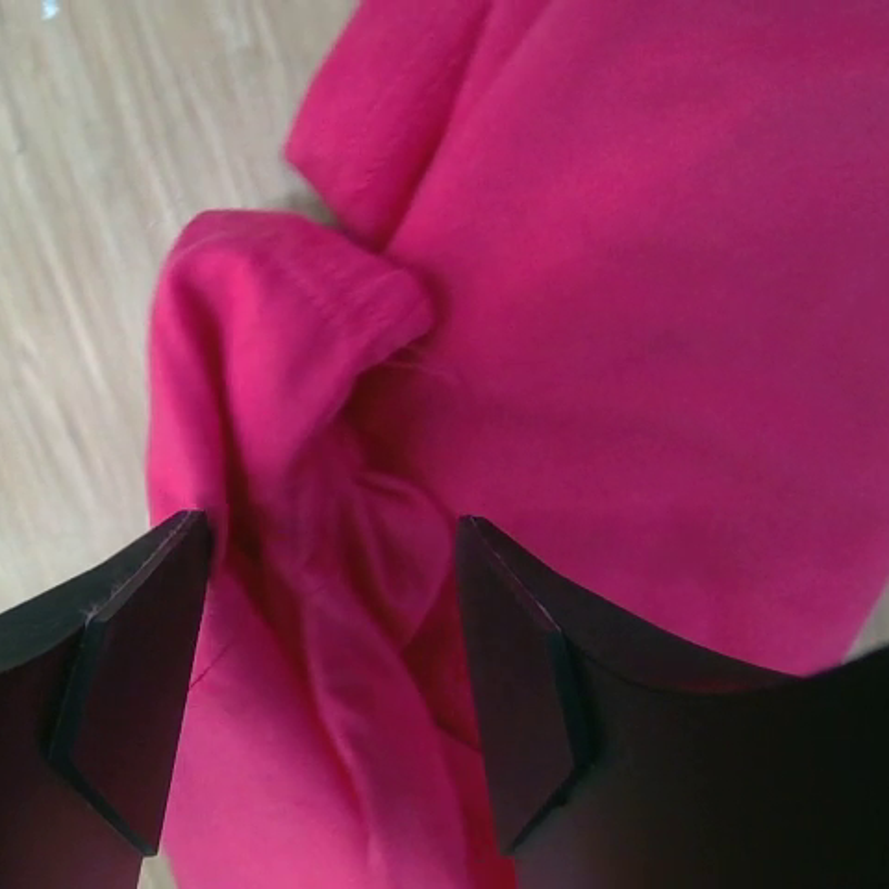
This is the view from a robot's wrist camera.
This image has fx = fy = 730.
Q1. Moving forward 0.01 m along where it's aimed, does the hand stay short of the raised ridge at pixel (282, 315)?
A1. yes

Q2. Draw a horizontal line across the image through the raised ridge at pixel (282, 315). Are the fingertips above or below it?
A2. below

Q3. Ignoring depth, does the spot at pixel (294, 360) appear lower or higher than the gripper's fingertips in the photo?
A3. higher

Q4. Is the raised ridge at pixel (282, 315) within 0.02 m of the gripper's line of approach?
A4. no

